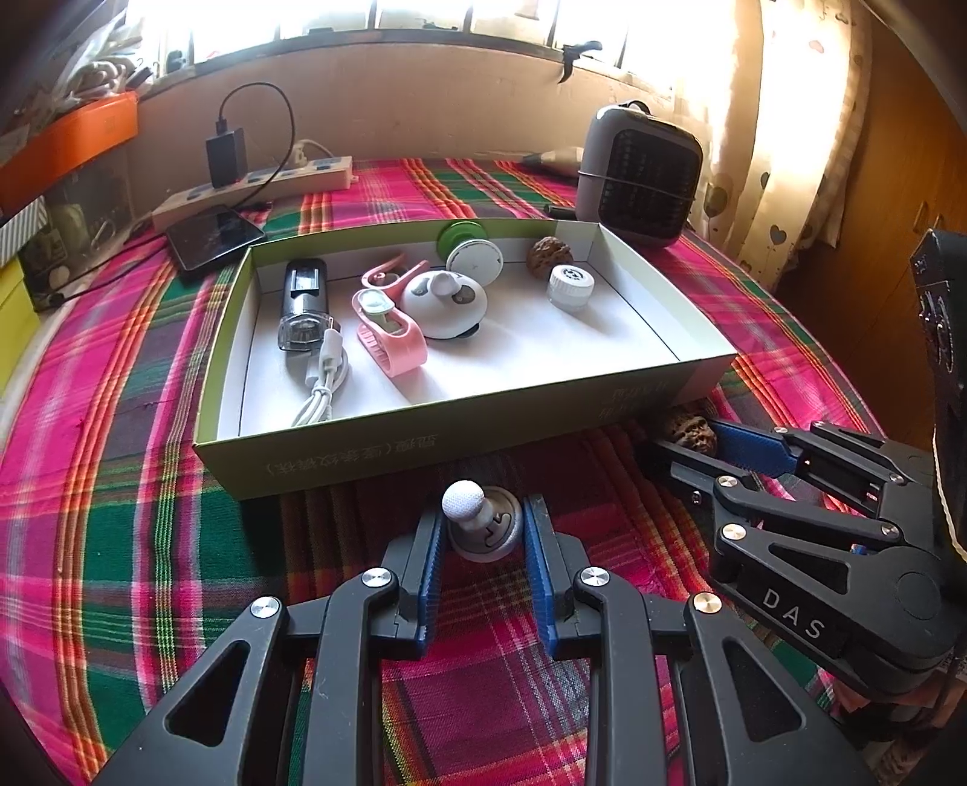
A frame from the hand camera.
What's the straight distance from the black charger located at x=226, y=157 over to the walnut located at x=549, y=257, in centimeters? Roughly 37.6cm in a straight line.
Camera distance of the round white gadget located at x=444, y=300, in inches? Close to 7.0in.
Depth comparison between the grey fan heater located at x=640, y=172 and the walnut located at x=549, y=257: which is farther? It's the grey fan heater.
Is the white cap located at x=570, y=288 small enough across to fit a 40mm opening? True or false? true
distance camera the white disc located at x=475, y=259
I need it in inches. Looks like 7.9in.
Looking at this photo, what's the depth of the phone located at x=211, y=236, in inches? 9.1in from the camera.
